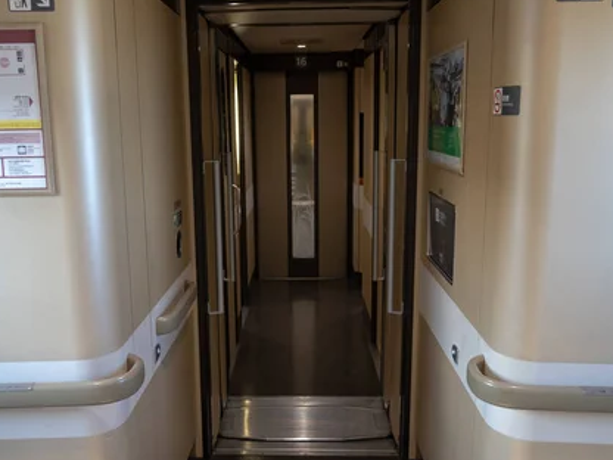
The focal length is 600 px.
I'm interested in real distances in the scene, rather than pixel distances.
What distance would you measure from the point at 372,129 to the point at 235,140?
1.12 metres

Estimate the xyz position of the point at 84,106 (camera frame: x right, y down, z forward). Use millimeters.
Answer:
(-644, -357, 1727)

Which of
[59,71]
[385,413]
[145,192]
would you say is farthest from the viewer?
[385,413]

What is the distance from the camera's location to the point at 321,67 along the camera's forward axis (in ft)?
20.7

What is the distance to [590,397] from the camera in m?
1.74

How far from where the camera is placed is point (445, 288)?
2.51 metres

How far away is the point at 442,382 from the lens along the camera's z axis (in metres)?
2.58

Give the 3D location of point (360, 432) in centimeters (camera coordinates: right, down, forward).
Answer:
(31, 118, 350)

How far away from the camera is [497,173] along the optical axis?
1880 millimetres

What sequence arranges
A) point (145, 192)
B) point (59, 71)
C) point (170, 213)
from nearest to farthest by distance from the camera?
point (59, 71), point (145, 192), point (170, 213)

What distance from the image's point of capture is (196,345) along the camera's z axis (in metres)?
3.09

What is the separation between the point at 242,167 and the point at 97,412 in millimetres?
3917

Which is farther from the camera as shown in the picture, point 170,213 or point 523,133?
point 170,213

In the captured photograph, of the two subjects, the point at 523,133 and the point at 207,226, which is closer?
the point at 523,133

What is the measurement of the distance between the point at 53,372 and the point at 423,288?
69.0 inches

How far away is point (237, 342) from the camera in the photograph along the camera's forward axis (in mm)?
4923

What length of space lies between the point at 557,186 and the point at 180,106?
5.89 feet

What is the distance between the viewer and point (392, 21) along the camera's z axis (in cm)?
326

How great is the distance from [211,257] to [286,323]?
7.77 feet

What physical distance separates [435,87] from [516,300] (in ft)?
4.03

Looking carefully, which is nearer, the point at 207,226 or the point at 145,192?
the point at 145,192

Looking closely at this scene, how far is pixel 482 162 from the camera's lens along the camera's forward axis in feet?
6.64

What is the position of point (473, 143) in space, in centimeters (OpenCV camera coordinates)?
(59, -30, 213)
